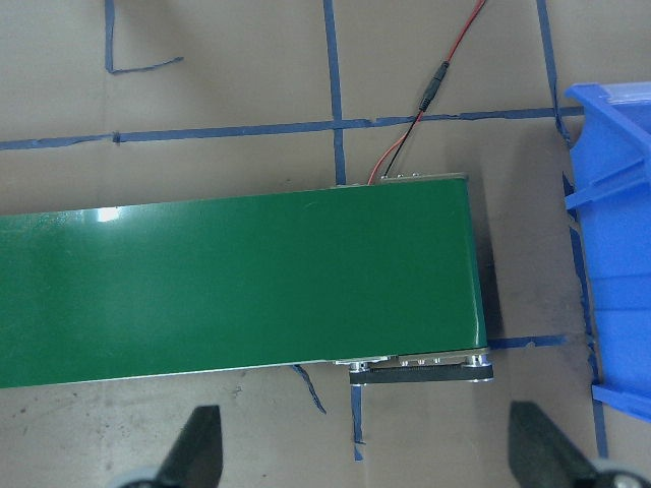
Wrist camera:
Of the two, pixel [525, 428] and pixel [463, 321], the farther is pixel [463, 321].
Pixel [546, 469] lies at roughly 120 mm from the camera.
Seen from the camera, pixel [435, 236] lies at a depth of 417 mm.
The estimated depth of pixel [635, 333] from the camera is 408 mm.
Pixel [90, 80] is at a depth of 511 mm.
